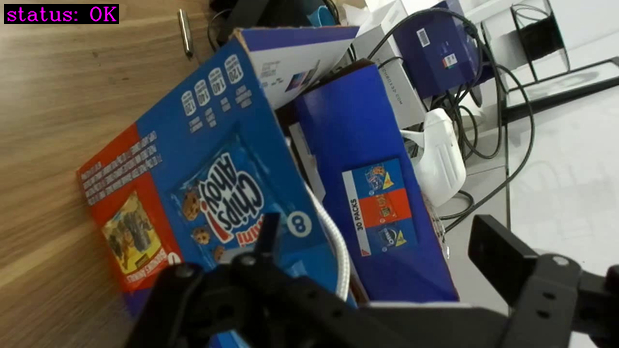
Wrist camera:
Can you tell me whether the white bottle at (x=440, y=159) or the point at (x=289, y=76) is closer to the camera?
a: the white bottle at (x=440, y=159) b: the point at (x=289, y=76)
b

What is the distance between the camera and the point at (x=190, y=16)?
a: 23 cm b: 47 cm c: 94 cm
b

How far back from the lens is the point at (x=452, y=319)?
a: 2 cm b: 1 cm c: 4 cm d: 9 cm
d

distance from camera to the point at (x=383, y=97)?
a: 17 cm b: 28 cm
b

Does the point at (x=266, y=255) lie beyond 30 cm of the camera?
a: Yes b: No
b

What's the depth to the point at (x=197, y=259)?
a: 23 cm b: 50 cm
a

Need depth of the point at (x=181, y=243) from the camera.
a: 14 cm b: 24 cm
b

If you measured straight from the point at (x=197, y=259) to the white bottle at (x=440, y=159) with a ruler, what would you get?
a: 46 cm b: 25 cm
b

